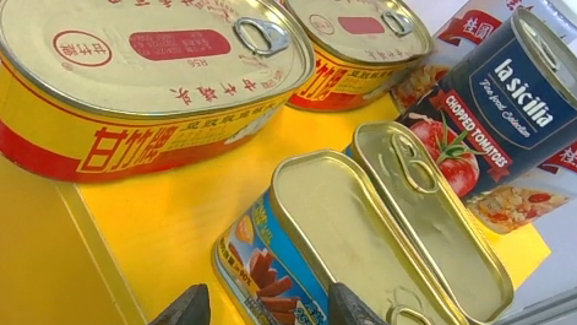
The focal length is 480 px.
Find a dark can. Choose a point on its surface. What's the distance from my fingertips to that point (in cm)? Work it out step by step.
Where the fingertips would meet: pixel (267, 294), depth: about 14.9 cm
Dark can: pixel (518, 98), depth: about 22.9 cm
Ahead = object depth - fingertip depth = 22.9 - 14.9 = 8.0 cm
Right of the fingertips: about 12.0 cm
Down from the fingertips: about -8.4 cm
Total distance = sqrt(ahead^2 + right^2 + down^2) = sqrt(8.0^2 + 12.0^2 + (-8.4)^2) = 16.7 cm
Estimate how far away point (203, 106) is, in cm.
17.2
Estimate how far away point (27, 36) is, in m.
0.143
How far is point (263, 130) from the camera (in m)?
0.253
